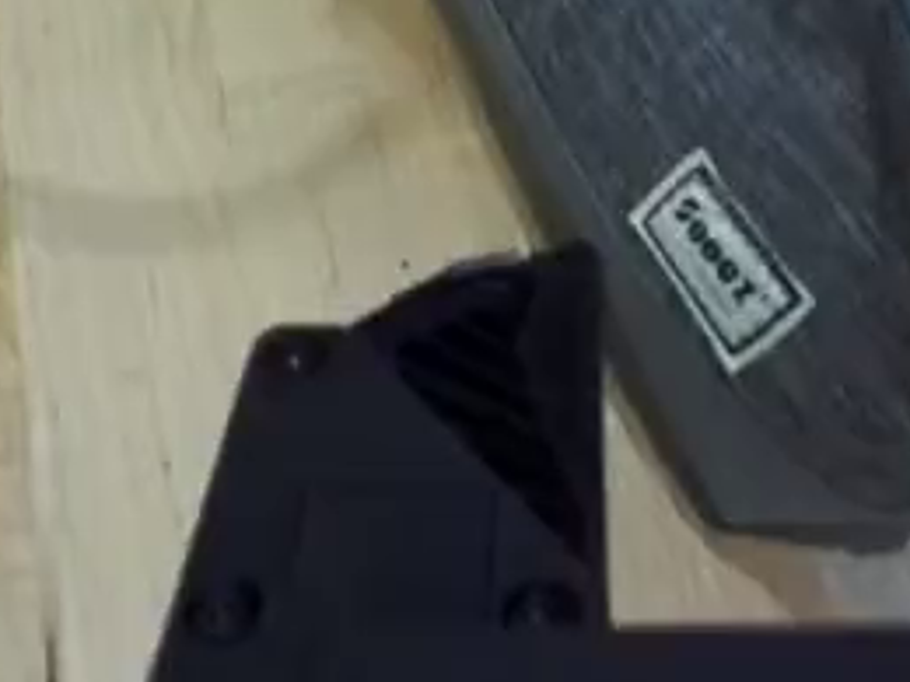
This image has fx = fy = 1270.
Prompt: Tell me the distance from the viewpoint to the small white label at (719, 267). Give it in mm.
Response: 227

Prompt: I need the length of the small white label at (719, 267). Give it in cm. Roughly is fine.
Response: 4

